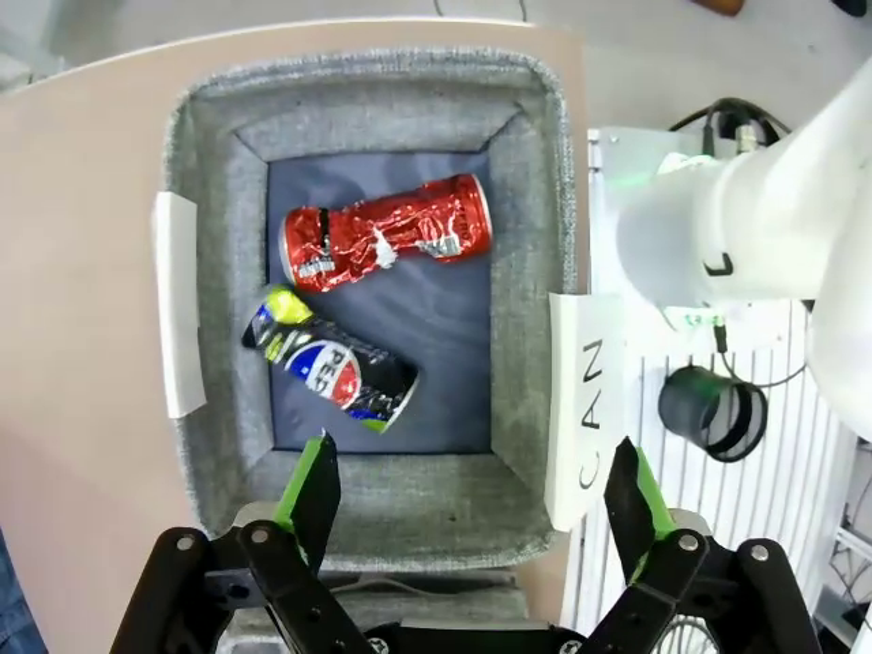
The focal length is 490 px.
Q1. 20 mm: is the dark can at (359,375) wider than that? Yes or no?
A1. yes

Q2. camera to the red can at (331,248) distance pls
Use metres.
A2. 0.291 m or so.

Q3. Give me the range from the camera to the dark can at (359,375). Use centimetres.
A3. Its depth is about 29.4 cm.

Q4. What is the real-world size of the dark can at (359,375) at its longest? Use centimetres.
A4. Somewhere around 10.9 cm.

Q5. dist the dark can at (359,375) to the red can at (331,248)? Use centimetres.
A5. 7.8 cm

